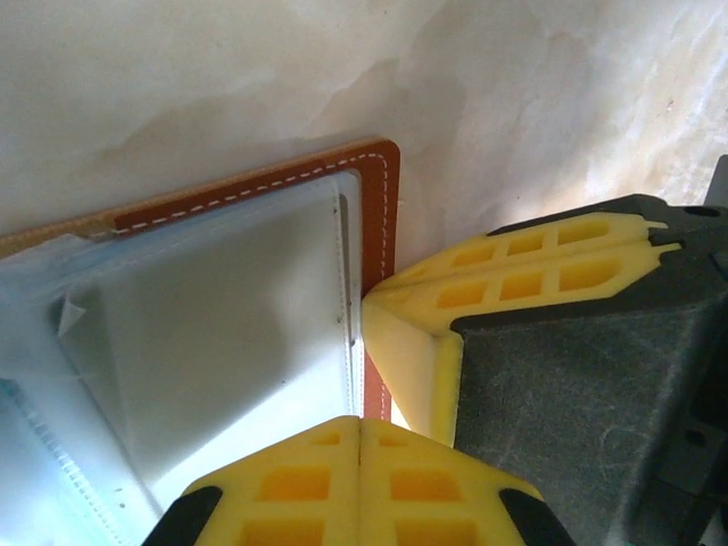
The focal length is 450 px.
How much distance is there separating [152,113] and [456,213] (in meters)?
0.083

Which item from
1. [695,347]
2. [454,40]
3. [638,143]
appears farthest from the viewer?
[638,143]

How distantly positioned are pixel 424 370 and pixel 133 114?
0.065m

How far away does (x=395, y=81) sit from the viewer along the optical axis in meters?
0.091

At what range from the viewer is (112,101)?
0.063 m

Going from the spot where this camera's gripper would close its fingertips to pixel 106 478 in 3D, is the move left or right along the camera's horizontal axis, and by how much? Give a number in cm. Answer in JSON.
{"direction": "left", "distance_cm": 4.7}

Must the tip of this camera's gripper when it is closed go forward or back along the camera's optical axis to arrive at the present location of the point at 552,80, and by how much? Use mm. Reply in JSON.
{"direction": "forward", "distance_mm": 29}

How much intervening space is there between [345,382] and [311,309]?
0.099 ft

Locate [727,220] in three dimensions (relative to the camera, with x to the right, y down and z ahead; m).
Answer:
(0.071, -0.011, 0.084)

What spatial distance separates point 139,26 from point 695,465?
0.357ft

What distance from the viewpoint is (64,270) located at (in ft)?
0.213

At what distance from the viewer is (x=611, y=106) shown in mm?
150

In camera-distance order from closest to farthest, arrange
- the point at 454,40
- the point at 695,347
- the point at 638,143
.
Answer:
1. the point at 695,347
2. the point at 454,40
3. the point at 638,143

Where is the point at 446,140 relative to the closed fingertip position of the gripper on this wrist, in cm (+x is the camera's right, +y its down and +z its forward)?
(2.1, -6.7, 1.5)

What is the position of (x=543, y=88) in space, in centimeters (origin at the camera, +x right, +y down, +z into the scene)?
(5.1, -5.2, 12.2)

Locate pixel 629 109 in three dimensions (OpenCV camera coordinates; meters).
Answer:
(0.098, -0.060, 0.159)

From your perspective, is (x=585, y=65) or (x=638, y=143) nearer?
(x=585, y=65)

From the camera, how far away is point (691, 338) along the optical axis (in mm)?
60

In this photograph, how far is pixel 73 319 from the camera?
0.067 m

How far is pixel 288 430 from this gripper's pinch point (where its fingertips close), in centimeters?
2.7

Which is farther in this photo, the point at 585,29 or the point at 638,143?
the point at 638,143

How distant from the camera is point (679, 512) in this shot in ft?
0.255

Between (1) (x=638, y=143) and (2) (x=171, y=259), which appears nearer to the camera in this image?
(2) (x=171, y=259)

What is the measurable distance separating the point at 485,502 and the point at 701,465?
0.135ft

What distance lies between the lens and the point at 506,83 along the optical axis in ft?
0.366

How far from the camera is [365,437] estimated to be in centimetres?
8.0

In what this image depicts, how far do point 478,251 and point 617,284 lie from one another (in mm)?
40
